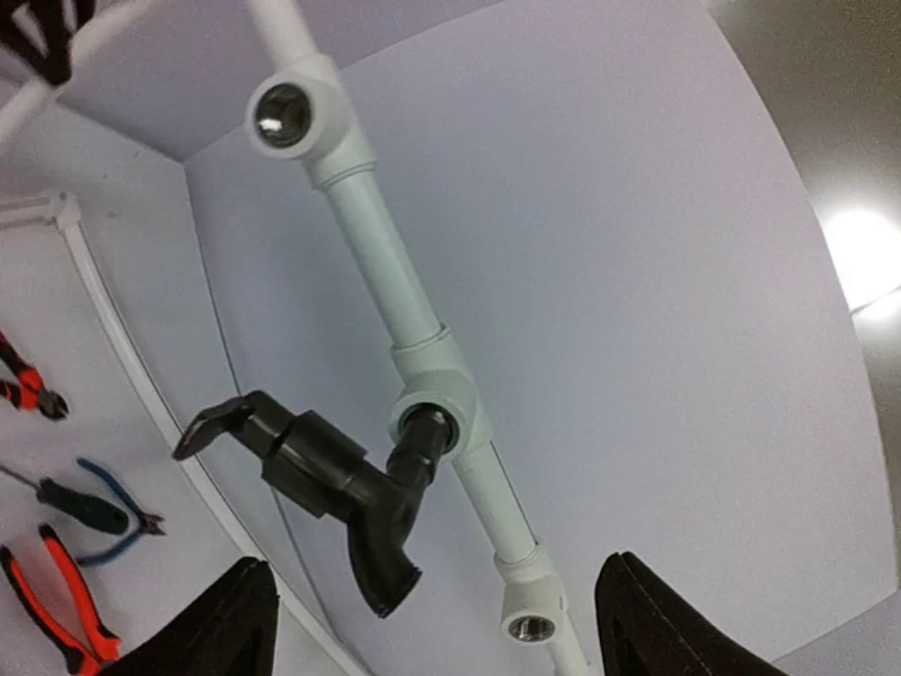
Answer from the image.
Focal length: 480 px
A hand reaching in from which edge of the photo is more likely to knock the faucet located at column 314, row 464, right or left? -> Left.
If the faucet located at column 314, row 464 gets towed away from the middle of the image, which side goes last, left or right? -> Right.
Which way should the camera turn, right or left, for the white pipe located at column 82, row 48 to leave the frame before whatever is at the centre of the current view does? -> Right.
